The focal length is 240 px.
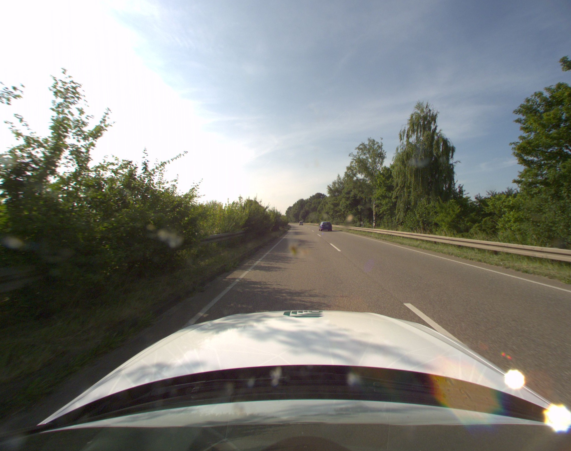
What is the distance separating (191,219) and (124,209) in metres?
2.61

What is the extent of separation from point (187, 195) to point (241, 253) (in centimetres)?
383

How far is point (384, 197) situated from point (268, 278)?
864 inches

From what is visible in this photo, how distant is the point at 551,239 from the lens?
8.49 metres

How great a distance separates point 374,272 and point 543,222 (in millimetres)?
7938

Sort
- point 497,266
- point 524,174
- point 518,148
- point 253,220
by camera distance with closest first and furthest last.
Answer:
point 497,266 → point 518,148 → point 524,174 → point 253,220

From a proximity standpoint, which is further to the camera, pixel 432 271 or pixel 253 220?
pixel 253 220

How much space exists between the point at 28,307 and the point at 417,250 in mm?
12735

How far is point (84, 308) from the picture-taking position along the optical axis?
382 cm

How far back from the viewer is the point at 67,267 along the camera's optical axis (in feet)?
13.2

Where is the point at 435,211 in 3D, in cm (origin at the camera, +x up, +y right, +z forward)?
(109, 1229, 1882)

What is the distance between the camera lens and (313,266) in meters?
8.18

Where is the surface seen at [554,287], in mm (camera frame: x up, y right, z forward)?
(-1329, 5858, 4883)

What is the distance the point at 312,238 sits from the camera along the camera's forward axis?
2125 cm

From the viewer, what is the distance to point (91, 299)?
4186 mm

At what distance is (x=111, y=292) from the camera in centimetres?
441

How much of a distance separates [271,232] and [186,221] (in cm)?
2024

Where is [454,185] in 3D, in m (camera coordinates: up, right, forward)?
(3.82, 16.50, 22.24)

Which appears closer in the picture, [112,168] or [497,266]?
[112,168]

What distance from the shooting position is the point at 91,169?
4068mm

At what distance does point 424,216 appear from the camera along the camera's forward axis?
63.7 ft

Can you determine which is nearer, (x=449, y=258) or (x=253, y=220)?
(x=449, y=258)

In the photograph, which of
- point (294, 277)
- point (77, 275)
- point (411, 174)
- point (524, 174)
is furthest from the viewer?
point (411, 174)
